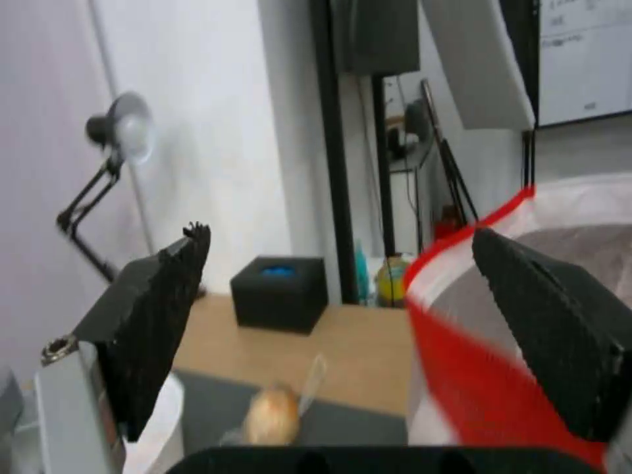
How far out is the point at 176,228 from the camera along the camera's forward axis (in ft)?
3.189

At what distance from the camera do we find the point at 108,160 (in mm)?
762

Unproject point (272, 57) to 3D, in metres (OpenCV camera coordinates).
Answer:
(-0.109, -0.315, 0.752)

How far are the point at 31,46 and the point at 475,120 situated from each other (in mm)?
1785

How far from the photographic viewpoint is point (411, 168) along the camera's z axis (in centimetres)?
176.6

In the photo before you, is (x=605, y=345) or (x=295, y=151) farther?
(x=295, y=151)

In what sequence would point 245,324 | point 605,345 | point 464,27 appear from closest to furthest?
point 605,345 → point 245,324 → point 464,27

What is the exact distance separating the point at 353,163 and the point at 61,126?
0.896 meters

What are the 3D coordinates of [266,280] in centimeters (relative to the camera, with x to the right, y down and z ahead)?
(-11.8, 7.8, 72.4)

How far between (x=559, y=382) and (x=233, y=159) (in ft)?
2.682

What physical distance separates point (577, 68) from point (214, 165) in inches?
91.24

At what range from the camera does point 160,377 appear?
9.4 cm

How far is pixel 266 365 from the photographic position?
0.648 metres

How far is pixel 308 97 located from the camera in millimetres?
885

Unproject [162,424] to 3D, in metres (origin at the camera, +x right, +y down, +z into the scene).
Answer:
(-0.238, 0.216, 0.479)

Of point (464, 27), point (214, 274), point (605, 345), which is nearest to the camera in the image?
point (605, 345)

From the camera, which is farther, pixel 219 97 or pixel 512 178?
pixel 512 178

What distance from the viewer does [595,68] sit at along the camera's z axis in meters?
1.956

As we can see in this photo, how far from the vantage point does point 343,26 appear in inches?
31.08

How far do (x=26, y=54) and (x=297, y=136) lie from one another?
70.2cm

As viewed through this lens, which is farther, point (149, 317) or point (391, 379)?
point (391, 379)

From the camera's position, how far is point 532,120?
1356 mm

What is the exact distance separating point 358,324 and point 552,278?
63.5cm
